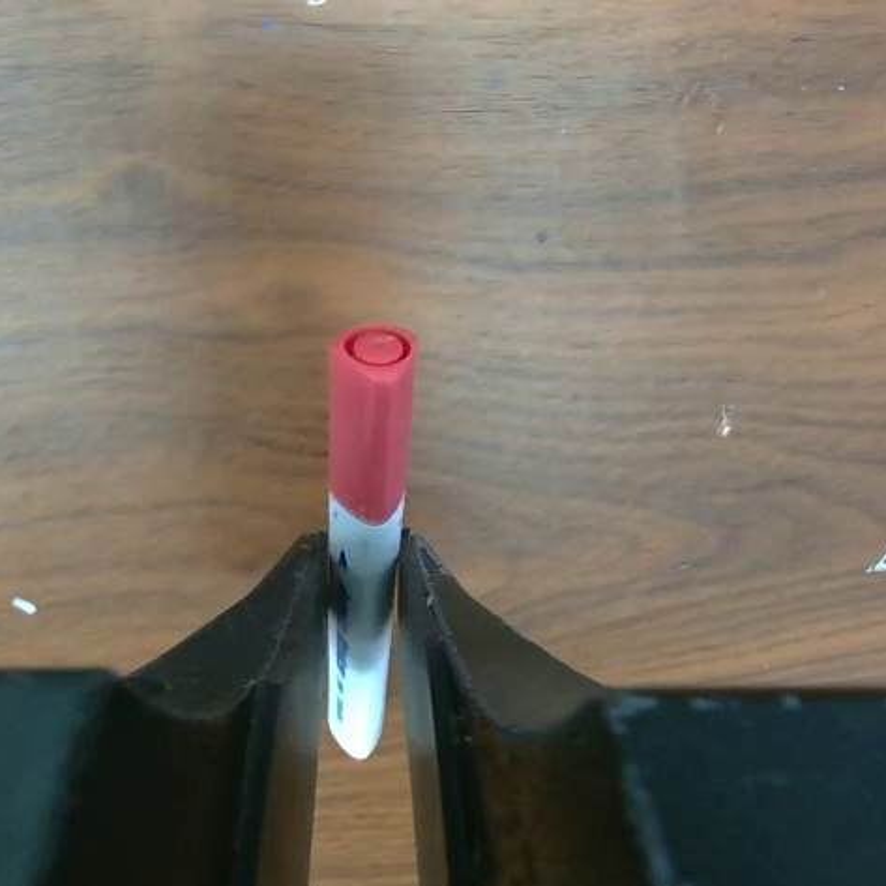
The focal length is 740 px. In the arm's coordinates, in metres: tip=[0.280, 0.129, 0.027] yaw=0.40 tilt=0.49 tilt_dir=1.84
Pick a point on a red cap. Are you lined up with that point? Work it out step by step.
Red cap: at (371, 422)
Spot straight below the gripper: (360, 549)
Gap right in the image ~ 0.000 m
Gap up in the image ~ 0.037 m
Image right, in the arm's axes = (cos(yaw), sin(yaw)) = (cos(0.40), sin(0.40)) = (0.921, 0.389)
Image up, in the arm's axes = (-sin(yaw), cos(yaw)) = (-0.389, 0.921)
Move = gap right * image right + gap up * image up = 0.000 * (0.921, 0.389) + 0.037 * (-0.389, 0.921) = (-0.014, 0.034) m
Goal = tip + move = (0.280, 0.129) + (-0.014, 0.034) = (0.266, 0.163) m
Length of the move = sqrt((-0.014)**2 + 0.034**2) = 0.037 m
Lined up (within 0.02 m)? 0.037 >= 0.02, so no
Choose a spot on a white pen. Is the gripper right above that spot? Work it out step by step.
White pen: at (362, 684)
Spot straight below the gripper: (360, 549)
Gap right in the image ~ 0.001 m
Gap up in the image ~ -0.033 m
Image right, in the arm's axes = (cos(yaw), sin(yaw)) = (cos(0.40), sin(0.40)) = (0.921, 0.389)
Image up, in the arm's axes = (-sin(yaw), cos(yaw)) = (-0.389, 0.921)
Move = gap right * image right + gap up * image up = 0.001 * (0.921, 0.389) + (-0.033) * (-0.389, 0.921) = (0.014, -0.030) m
Goal = tip + move = (0.280, 0.129) + (0.014, -0.030) = (0.294, 0.099) m
Length of the move = sqrt(0.014**2 + (-0.030)**2) = 0.033 m
Lined up (within 0.02 m)? 0.033 >= 0.02, so no
